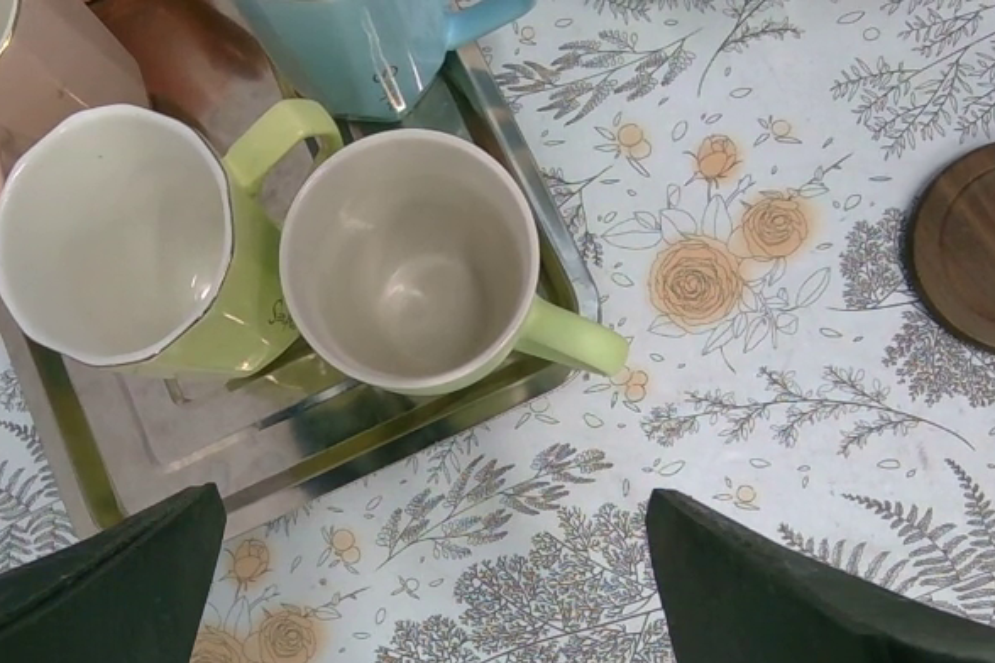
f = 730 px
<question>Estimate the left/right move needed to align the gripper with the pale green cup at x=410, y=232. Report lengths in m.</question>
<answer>Left by 0.011 meters.</answer>
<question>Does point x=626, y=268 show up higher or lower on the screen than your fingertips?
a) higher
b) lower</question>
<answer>a) higher</answer>
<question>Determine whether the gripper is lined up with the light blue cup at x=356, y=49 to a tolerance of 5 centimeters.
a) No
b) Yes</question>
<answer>b) Yes</answer>
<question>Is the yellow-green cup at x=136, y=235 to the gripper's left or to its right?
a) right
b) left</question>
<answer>b) left</answer>
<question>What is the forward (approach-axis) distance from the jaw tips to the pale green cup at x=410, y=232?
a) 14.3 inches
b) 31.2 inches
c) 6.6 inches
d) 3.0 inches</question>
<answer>c) 6.6 inches</answer>
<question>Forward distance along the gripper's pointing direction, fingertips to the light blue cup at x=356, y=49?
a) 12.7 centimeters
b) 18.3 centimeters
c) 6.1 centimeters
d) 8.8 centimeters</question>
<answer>b) 18.3 centimeters</answer>
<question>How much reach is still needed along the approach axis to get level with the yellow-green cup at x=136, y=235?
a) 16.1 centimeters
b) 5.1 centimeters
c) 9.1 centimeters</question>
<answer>a) 16.1 centimeters</answer>
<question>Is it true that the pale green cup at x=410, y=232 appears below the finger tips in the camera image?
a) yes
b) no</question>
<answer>b) no</answer>
